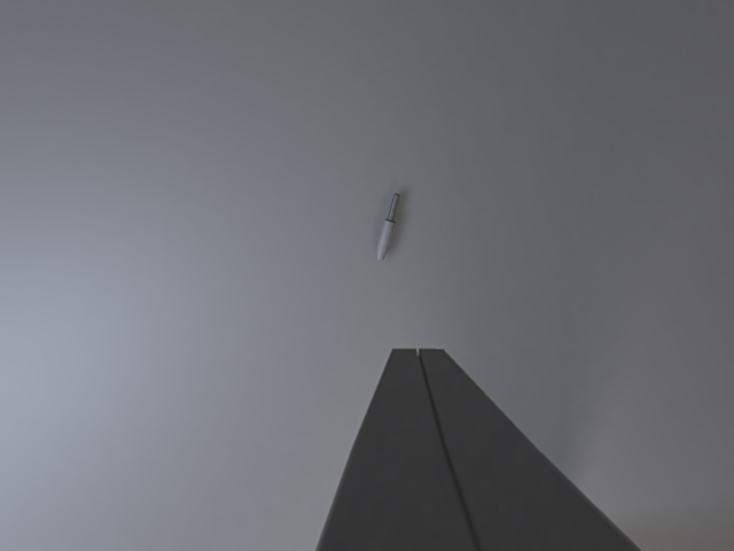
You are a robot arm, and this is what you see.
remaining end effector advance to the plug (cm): 18
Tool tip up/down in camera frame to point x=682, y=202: up
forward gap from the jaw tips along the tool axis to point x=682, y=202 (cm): 19
